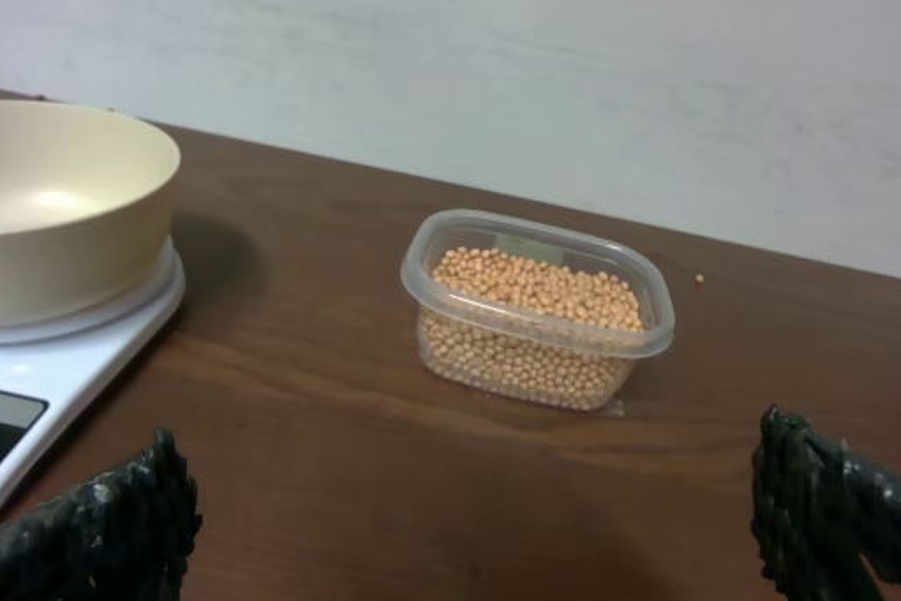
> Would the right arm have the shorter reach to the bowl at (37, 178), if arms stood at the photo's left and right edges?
no
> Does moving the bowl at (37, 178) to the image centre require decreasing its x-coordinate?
no
